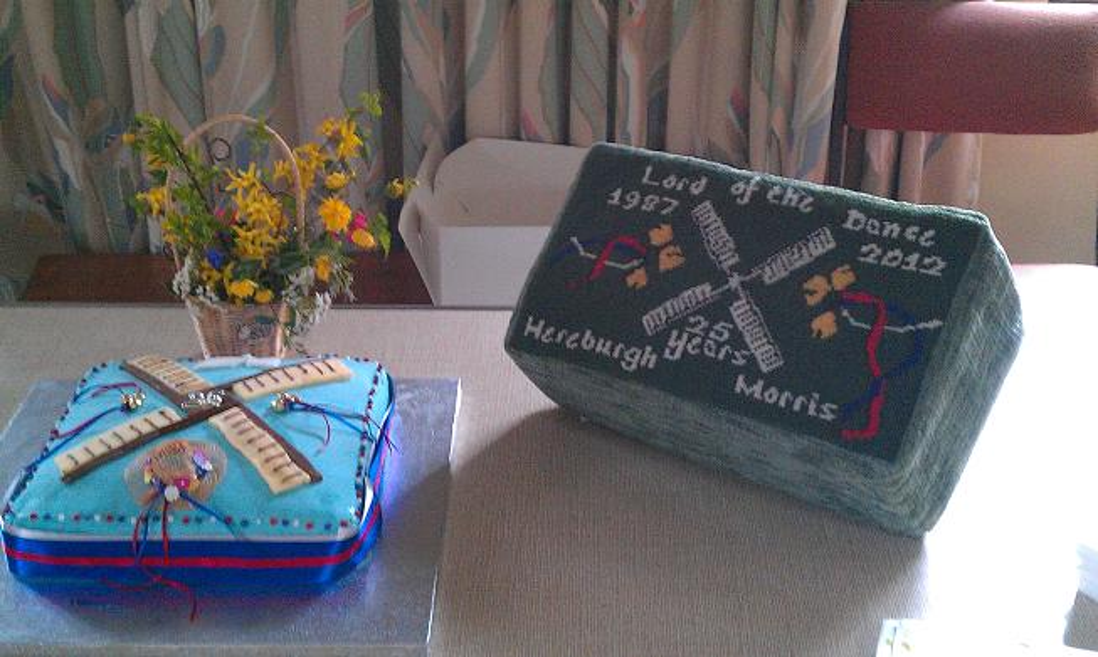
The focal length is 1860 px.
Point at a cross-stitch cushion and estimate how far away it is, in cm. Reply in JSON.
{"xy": [774, 326], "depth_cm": 137.4}
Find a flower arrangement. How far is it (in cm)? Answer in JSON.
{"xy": [258, 215], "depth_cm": 150.0}
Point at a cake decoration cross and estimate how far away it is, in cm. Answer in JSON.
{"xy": [212, 412], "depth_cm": 138.3}
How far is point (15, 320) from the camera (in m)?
1.72
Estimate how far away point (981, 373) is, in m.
1.34
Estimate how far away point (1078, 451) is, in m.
1.50
